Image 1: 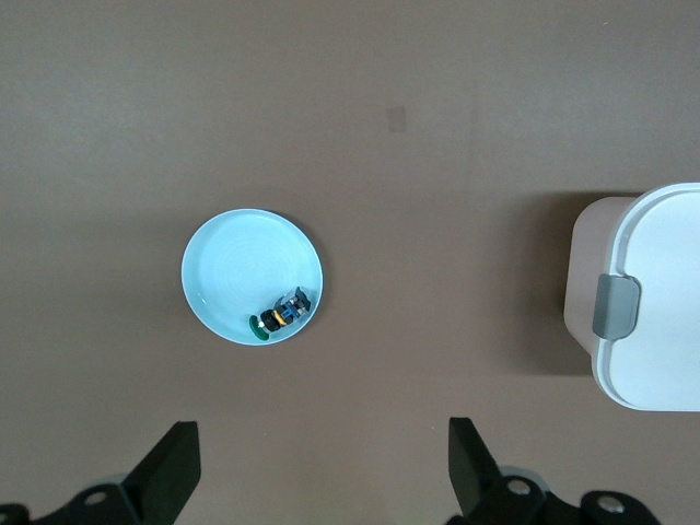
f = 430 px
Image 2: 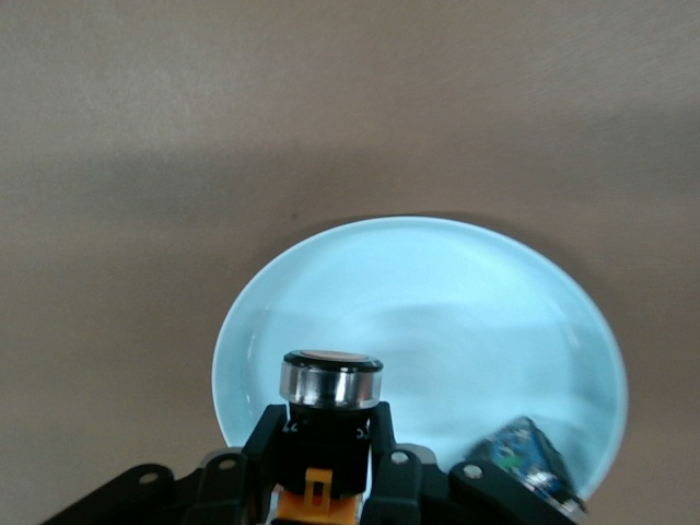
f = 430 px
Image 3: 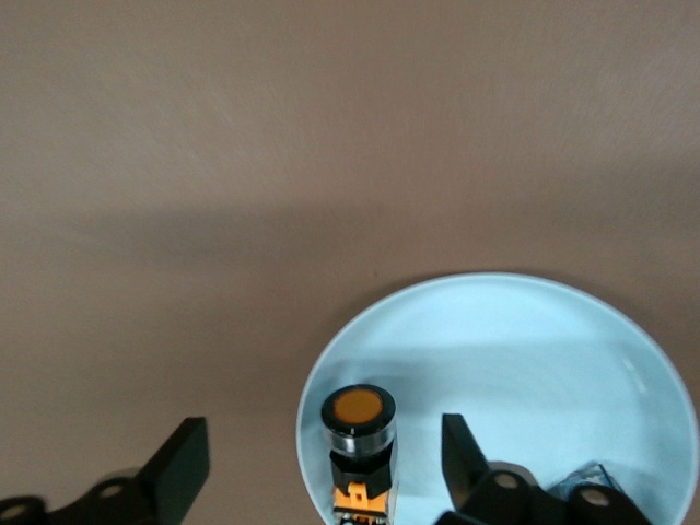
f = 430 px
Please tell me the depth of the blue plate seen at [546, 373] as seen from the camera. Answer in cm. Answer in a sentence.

The photo places the blue plate seen at [546, 373] at a depth of 20.4 centimeters.

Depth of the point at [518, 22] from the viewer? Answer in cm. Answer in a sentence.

The point at [518, 22] lies at roughly 17.5 centimeters from the camera.

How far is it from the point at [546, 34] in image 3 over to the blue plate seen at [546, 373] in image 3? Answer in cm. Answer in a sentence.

The distance from the point at [546, 34] in image 3 to the blue plate seen at [546, 373] in image 3 is 15.2 centimeters.

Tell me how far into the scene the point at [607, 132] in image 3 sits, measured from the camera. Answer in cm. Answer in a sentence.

Along the camera's viewing axis, the point at [607, 132] in image 3 is 17.9 centimeters out.

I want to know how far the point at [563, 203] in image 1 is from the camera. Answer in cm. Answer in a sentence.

Along the camera's viewing axis, the point at [563, 203] in image 1 is 53.8 centimeters out.

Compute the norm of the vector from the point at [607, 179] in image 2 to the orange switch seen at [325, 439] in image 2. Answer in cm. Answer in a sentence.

distance from the point at [607, 179] in image 2 to the orange switch seen at [325, 439] in image 2 is roughly 14.4 centimeters

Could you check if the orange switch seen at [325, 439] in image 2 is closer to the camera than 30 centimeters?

Yes

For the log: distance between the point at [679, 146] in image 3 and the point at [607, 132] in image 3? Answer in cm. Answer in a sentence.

The segment joining the point at [679, 146] in image 3 and the point at [607, 132] in image 3 has a length of 2.9 centimeters.

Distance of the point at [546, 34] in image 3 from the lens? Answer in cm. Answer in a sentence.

The z-distance from the camera to the point at [546, 34] in image 3 is 17.4 centimeters.

